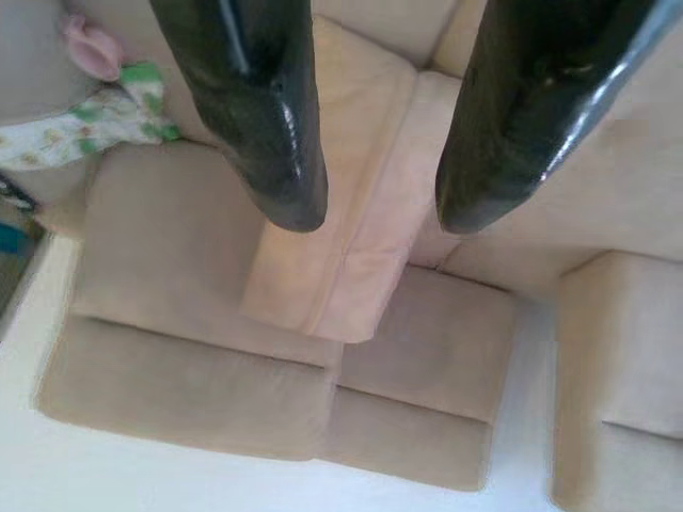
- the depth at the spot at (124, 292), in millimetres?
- 868 mm
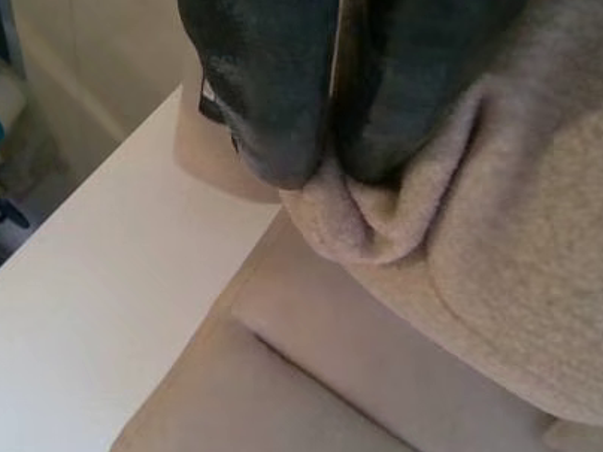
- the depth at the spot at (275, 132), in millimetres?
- 73 mm
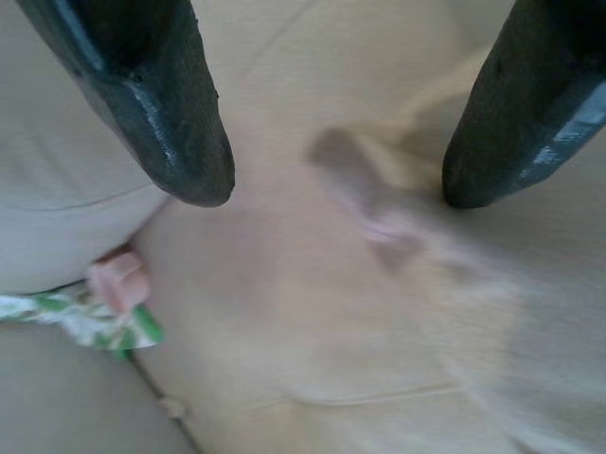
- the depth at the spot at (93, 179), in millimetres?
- 286 mm
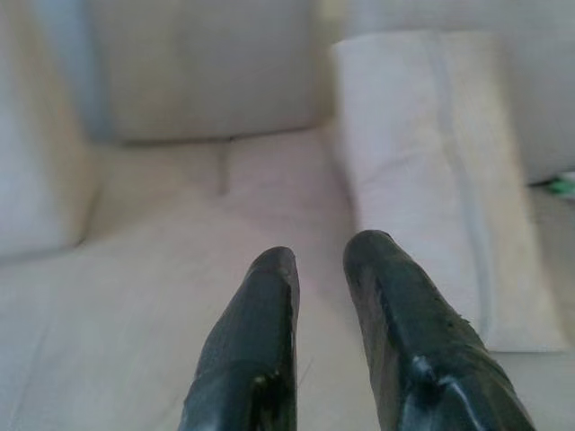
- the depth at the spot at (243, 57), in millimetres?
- 878 mm
